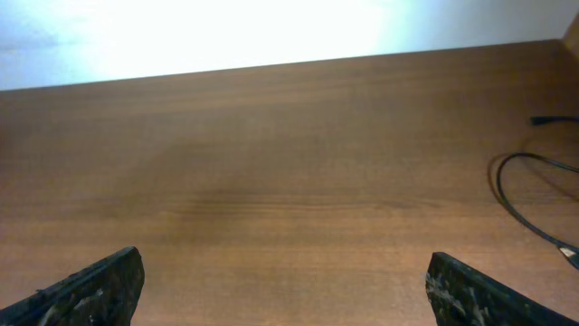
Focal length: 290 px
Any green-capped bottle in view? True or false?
false
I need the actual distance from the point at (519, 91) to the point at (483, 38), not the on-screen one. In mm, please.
approx. 168 mm
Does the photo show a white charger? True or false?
false
